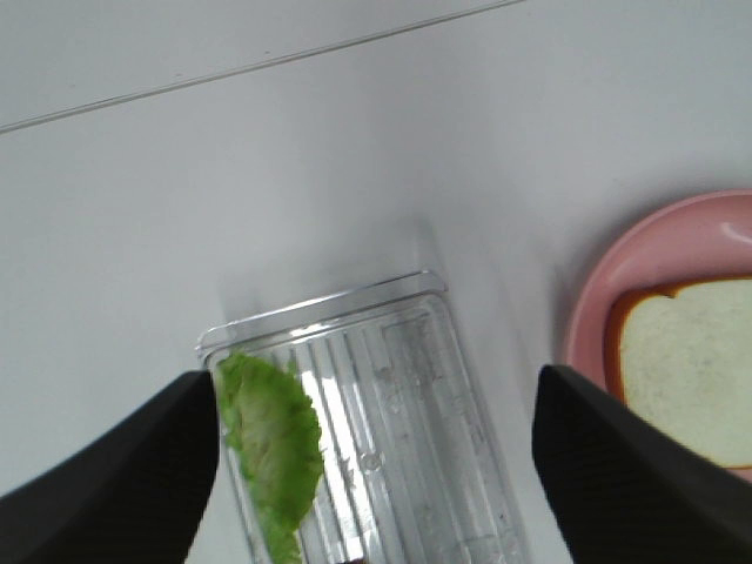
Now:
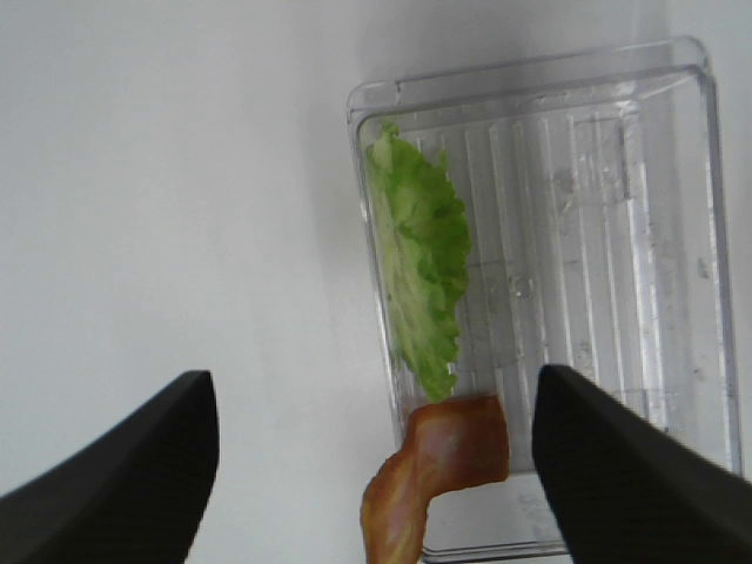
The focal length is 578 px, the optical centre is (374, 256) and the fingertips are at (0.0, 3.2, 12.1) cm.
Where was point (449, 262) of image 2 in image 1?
[305, 449]
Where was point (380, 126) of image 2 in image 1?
[228, 353]
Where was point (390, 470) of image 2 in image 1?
out of view
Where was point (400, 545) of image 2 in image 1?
out of view
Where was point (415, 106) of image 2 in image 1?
[250, 338]
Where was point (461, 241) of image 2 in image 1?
[313, 430]
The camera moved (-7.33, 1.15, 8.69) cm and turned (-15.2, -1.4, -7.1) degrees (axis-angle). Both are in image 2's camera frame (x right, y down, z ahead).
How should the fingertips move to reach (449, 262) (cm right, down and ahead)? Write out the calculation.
Match in image 1: (305, 449)
Lens distortion: small
With the camera's turn undone = (305, 449) rotated by (15.2, 1.4, 7.1) degrees = (309, 281)
Shift in x = 309 - 449 = -140 px
Pixels from centre = 309 - 374 = -65 px
Depth = (focal length · move right - pixels from centre · move ahead) / shift = (578 · (-7.33) - (-65) · 8.69) / (-140) = (-4236.74 - (-564.85)) / (-140) = -3671.89 / (-140) = 26.2 cm
Right of the camera = (x - centre x) · depth / focal length = (449 - 374) · 26.2 / 578 = 3.4 cm
Down from the camera = (y - centre y) · depth / focal length = (262 - 256) · 26.2 / 578 = 0.3 cm
From the fingertips = (right, down, depth) - fingertips = (3.4, 0.3, 26.2) - (0.0, 3.2, 12.1) = (3.4, -2.9, 14.1) cm
Would the fingertips close on that exact spot? no
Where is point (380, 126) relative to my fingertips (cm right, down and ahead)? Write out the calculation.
Match in image 1: (228, 353)
Lens distortion: small
With the camera's turn undone = (228, 353) rotated by (15.2, 1.4, 7.1) degrees = (242, 181)
Shift in x = 242 - 380 = -138 px
Pixels from centre = 242 - 374 = -132 px
Depth = (focal length · move right - pixels from centre · move ahead) / shift = (578 · (-7.33) - (-132) · 8.69) / (-138) = (-4236.74 - (-1147.08)) / (-138) = -3089.66 / (-138) = 22.4 cm
Right of the camera = (x - centre x) · depth / focal length = (380 - 374) · 22.4 / 578 = 0.2 cm
Down from the camera = (y - centre y) · depth / focal length = (126 - 256) · 22.4 / 578 = -5.0 cm
From the fingertips = (right, down, depth) - fingertips = (0.2, -5.0, 22.4) - (0.0, 3.2, 12.1) = (0.2, -8.2, 10.3) cm
Would the fingertips close on that exact spot? no
